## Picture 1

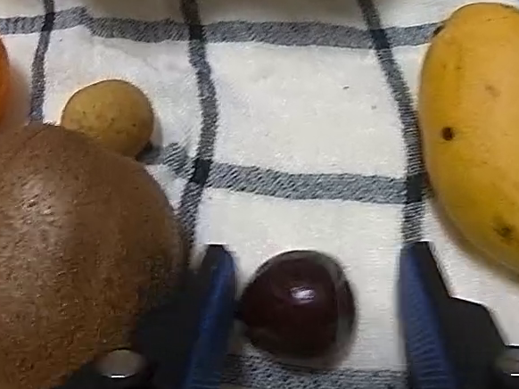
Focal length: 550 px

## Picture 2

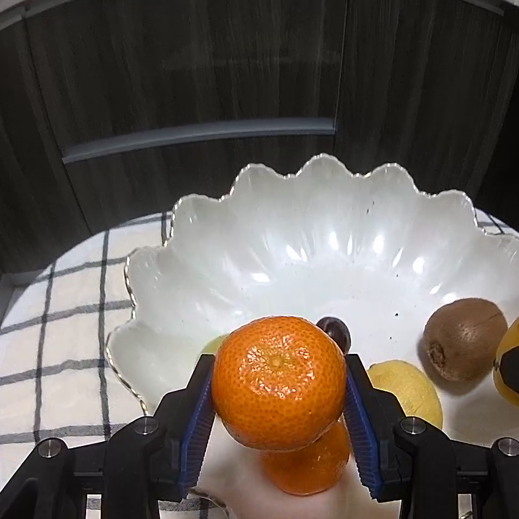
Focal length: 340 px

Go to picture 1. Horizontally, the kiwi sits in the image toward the left.
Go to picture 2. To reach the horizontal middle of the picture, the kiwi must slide left.
